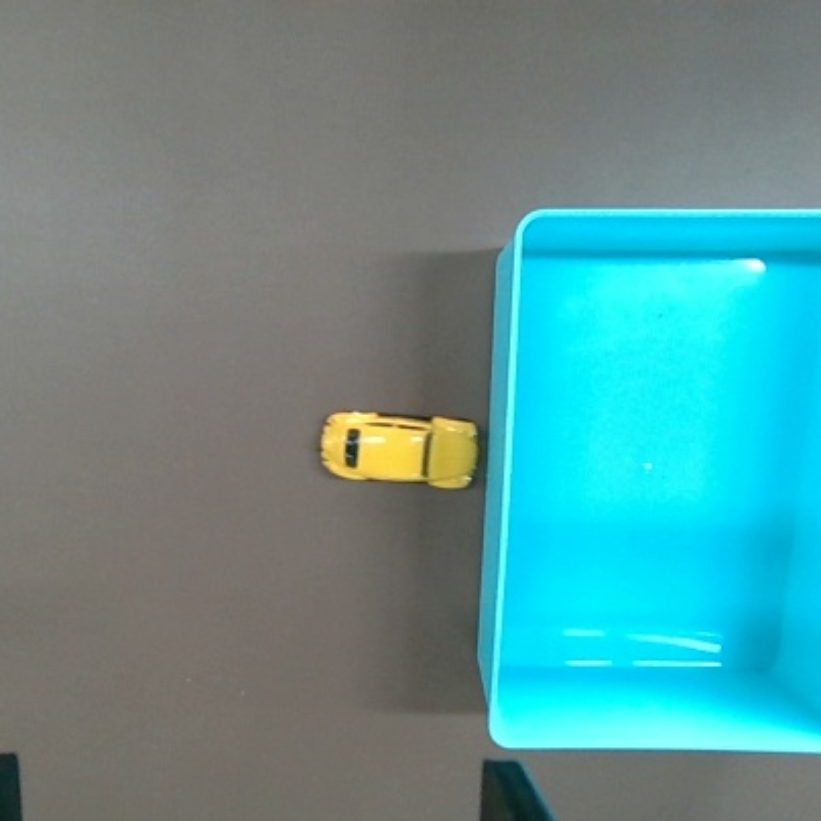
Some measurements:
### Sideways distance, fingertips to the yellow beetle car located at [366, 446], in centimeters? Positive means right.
5.3

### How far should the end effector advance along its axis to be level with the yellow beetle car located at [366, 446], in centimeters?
37.3

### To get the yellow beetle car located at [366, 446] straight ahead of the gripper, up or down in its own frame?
up

